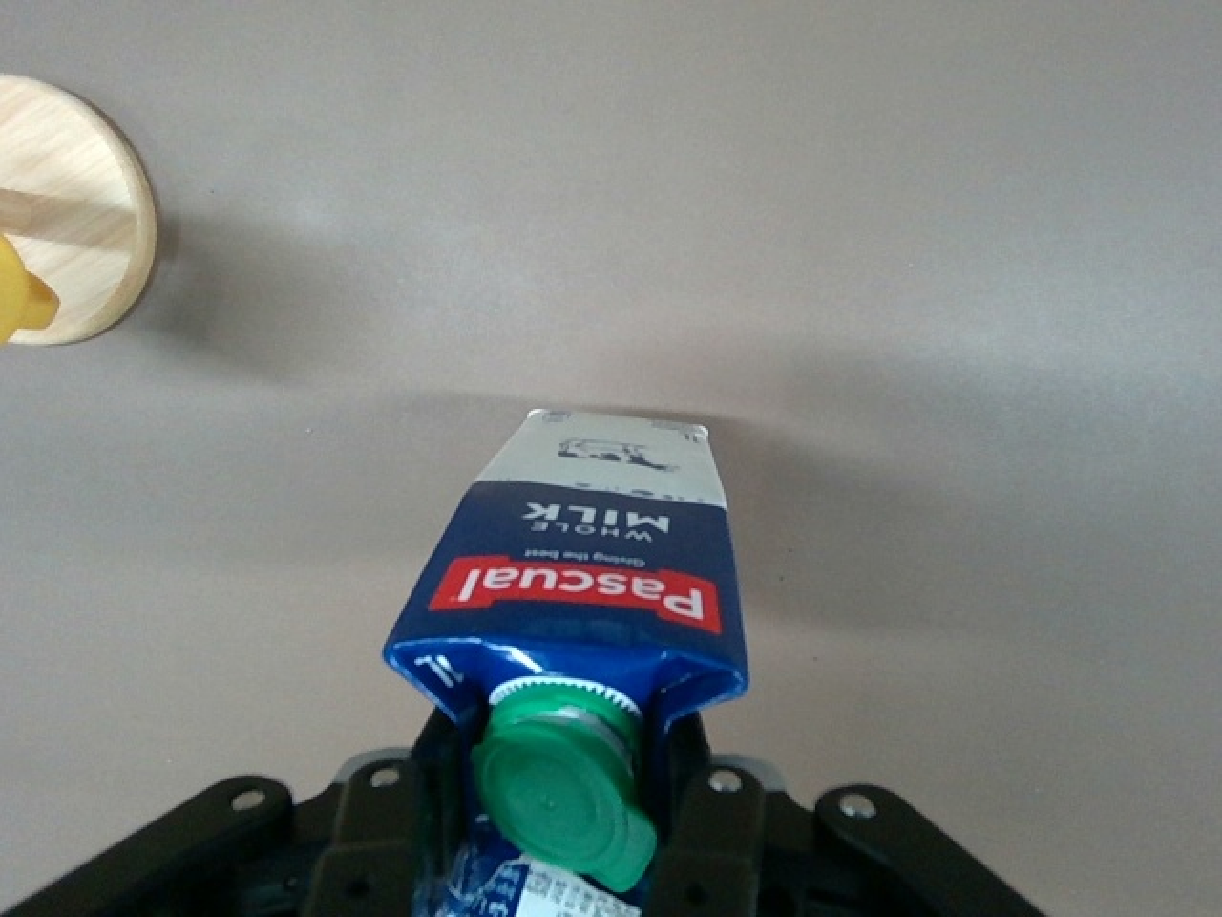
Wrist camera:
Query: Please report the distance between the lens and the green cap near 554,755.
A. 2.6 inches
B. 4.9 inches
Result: B
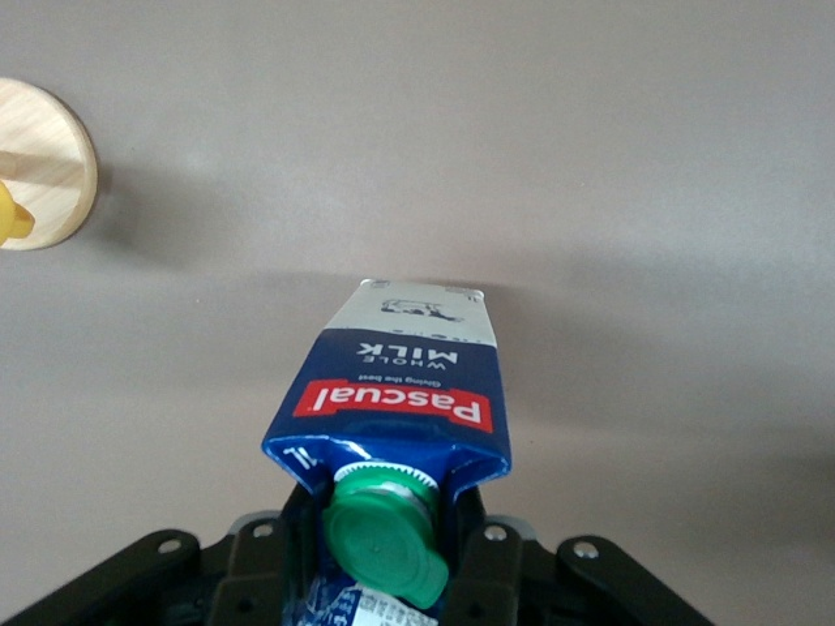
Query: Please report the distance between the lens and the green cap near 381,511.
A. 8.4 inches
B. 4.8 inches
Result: B
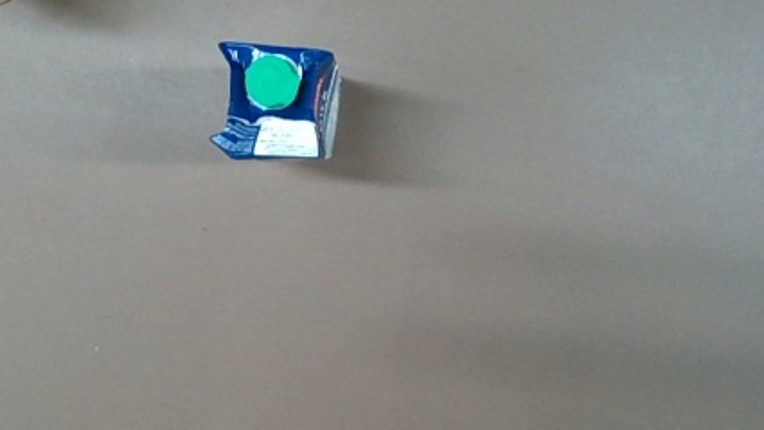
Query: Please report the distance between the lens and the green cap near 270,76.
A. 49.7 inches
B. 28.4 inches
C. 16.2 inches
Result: C
